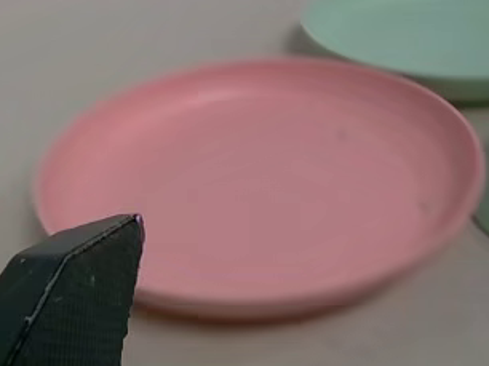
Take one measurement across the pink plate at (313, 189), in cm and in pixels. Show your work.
True span ≈ 17.7 cm
Endpoints: (35, 189), (481, 189)
Span in the image = 481 - 35 = 446 px
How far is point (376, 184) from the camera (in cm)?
27.9
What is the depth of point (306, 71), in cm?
34.9
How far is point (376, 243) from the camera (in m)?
0.247
